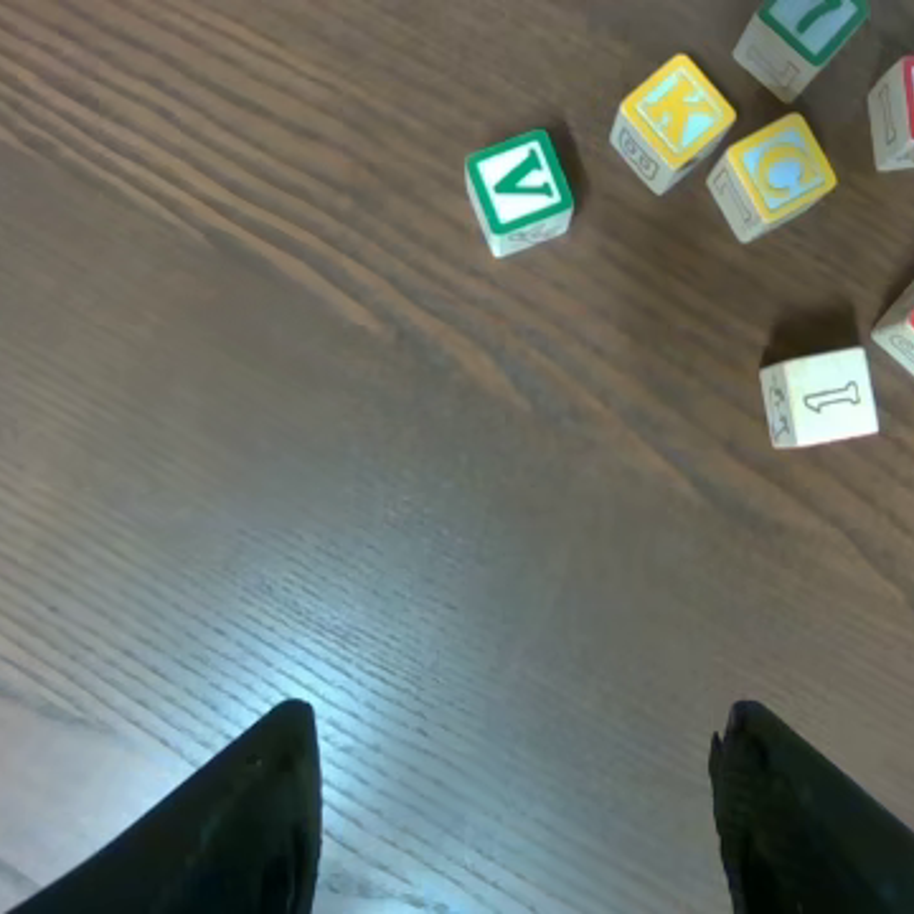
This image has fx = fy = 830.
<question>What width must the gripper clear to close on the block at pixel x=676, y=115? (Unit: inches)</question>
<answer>1.5 inches</answer>
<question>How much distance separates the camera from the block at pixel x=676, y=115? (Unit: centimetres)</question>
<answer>28.3 centimetres</answer>
